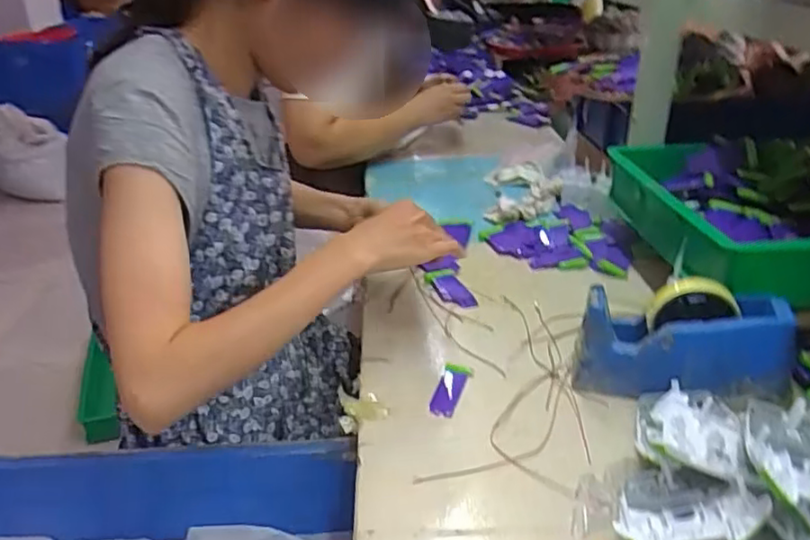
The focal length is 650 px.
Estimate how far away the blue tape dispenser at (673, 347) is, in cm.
63.5
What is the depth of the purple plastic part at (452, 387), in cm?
66.0
